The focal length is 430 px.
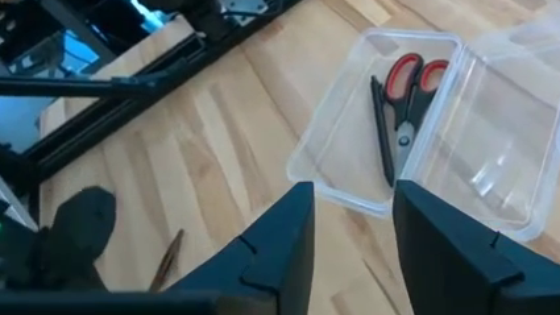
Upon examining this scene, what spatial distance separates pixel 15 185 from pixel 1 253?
369 millimetres

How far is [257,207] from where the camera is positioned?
0.484 metres

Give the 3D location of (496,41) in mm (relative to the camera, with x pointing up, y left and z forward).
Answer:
(128, -240, 449)

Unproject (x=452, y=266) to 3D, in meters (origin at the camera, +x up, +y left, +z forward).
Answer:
(-0.018, -0.029, 0.071)

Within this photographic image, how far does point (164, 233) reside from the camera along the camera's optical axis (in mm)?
527

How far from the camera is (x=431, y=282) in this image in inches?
3.19

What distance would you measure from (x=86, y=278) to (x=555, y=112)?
445 millimetres

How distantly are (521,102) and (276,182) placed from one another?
0.884 ft

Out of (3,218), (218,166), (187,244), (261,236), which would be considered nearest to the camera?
(261,236)

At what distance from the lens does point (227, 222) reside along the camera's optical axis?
1.617 ft

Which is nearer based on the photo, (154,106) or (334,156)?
(334,156)

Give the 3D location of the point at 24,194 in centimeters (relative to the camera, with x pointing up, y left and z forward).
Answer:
(-5.4, 38.0, 68.6)

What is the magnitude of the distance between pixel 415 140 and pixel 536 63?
0.485 ft

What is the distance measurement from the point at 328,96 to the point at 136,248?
291mm

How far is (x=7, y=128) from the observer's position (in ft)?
2.295

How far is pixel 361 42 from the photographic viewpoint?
54.4 centimetres

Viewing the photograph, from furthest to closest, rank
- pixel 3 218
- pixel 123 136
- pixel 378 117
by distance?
pixel 123 136
pixel 378 117
pixel 3 218

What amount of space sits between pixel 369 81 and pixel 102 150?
41.6cm

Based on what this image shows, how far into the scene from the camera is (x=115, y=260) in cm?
54.1

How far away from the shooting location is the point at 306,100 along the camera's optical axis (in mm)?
534

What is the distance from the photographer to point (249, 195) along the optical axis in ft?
1.631

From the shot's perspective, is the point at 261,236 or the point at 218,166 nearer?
the point at 261,236
